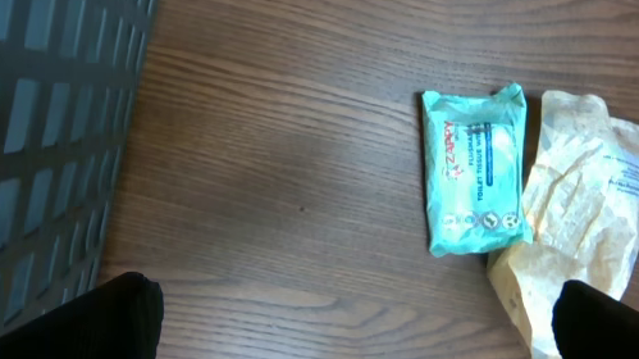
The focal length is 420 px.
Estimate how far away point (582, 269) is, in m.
0.319
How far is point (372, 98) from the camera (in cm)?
32.1
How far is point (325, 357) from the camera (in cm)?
33.6
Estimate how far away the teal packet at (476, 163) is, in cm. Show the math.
True span ≈ 12.0 cm
Edge pixels: (473, 97), (481, 252)
Span in pixels = √((481 − 473)² + (252 − 97)²) = 155 px
Distance = focal length × true span / span in pixels = 420 × 12.0 / 155 = 32.5 cm
